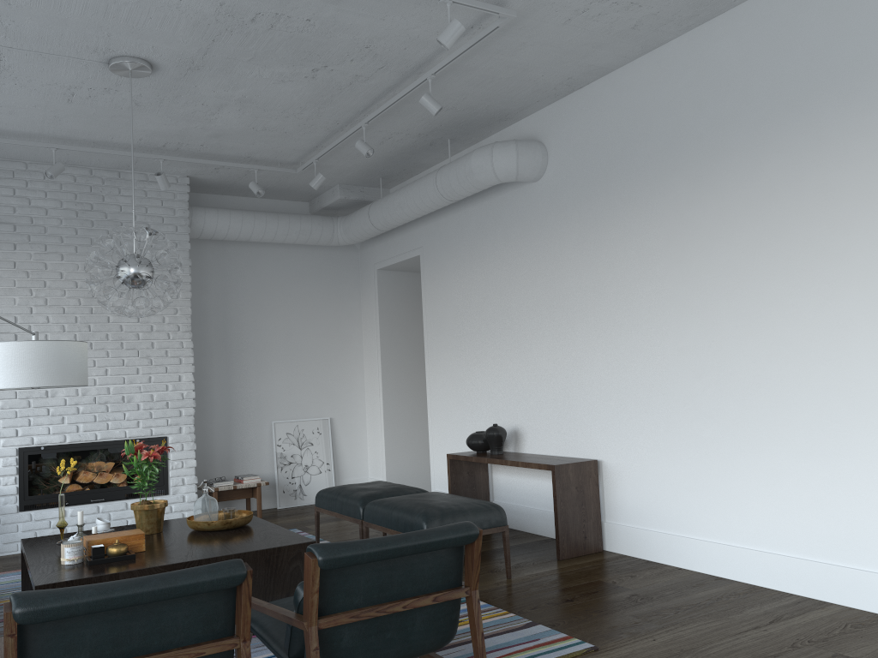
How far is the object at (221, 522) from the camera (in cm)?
454.1
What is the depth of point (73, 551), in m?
3.70
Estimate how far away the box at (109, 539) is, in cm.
394.0
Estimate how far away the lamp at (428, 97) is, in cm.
483.6
